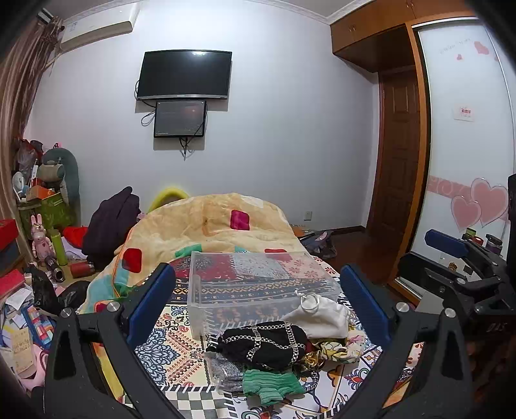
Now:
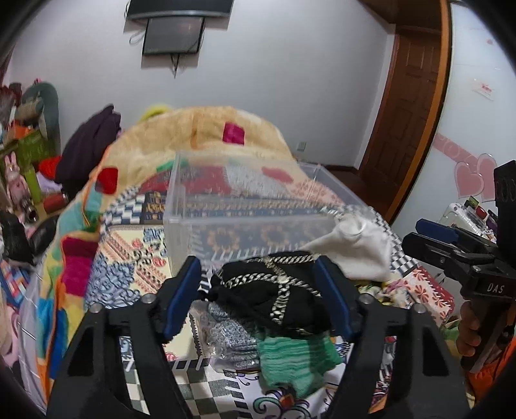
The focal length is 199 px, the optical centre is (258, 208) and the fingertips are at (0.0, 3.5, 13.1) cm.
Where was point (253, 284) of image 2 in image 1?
[239, 341]
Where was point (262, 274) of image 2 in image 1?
[245, 335]
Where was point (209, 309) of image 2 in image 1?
[216, 356]
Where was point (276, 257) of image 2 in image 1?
[261, 326]
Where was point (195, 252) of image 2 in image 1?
[208, 323]
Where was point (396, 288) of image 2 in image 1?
[354, 342]
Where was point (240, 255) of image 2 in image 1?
[240, 324]
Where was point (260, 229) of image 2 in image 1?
[255, 306]
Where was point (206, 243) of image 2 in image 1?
[216, 317]
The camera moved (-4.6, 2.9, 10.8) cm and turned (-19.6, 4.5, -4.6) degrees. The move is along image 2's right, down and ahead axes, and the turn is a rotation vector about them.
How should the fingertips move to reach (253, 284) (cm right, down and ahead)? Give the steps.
In image 1: (239, 341)
Lens distortion: too large to triangulate
Depth by eye ~ 13.0 cm
Right of the camera ~ -0.3 cm
Down from the camera ~ 5.2 cm
From the fingertips = (right, down, depth) - fingertips = (-0.3, 5.2, 13.0) - (0.0, 3.5, 13.1) = (-0.3, 1.7, -0.1) cm
Between the fingers? maybe
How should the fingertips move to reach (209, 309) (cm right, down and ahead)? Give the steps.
In image 1: (216, 356)
Lens distortion: too large to triangulate
Depth by eye ~ 14.9 cm
Right of the camera ~ -4.1 cm
Down from the camera ~ 8.6 cm
From the fingertips = (right, down, depth) - fingertips = (-4.1, 8.6, 14.9) - (0.0, 3.5, 13.1) = (-4.1, 5.1, 1.8) cm
Between the fingers? no
